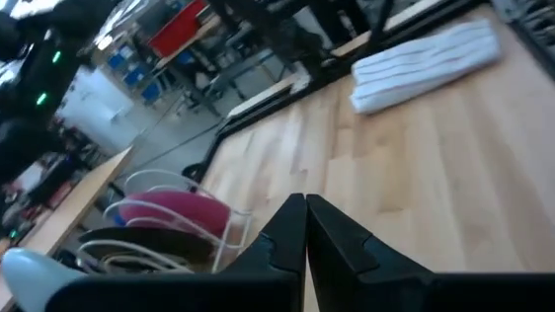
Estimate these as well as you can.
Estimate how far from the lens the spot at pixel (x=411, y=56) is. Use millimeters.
558 mm
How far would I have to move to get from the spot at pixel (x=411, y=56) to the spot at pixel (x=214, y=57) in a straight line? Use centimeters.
326.2 cm
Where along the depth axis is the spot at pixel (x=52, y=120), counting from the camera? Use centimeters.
42.6 cm
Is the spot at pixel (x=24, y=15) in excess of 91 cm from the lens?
nope
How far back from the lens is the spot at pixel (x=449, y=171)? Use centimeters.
39.0 cm
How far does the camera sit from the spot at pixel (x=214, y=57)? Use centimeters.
354.4 cm
